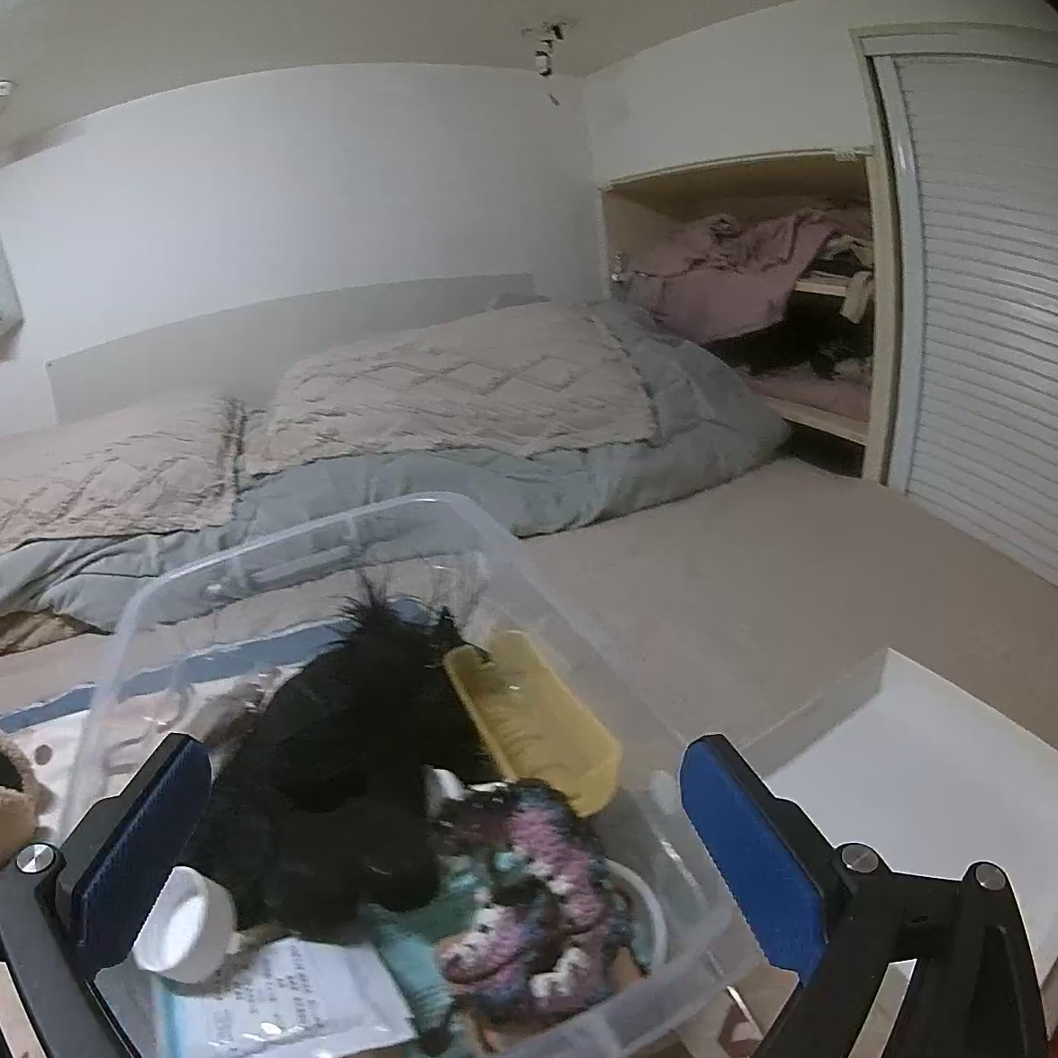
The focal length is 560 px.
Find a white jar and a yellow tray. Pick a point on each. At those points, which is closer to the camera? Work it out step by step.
White jar: at (188, 924), depth ≈ 17.2 cm
Yellow tray: at (535, 717), depth ≈ 27.6 cm
Comparison: 17.2 < 27.6
Closer to the camera: white jar
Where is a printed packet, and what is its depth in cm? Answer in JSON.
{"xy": [283, 996], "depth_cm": 15.6}
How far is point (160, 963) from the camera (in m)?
0.158
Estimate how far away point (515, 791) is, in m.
0.212
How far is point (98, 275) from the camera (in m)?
0.877
